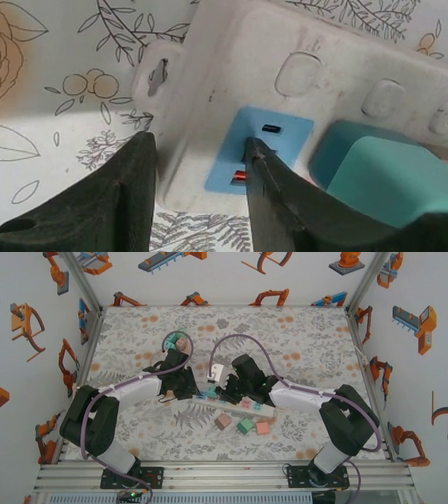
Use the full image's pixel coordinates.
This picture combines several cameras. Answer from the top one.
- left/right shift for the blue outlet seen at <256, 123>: Right: 2 centimetres
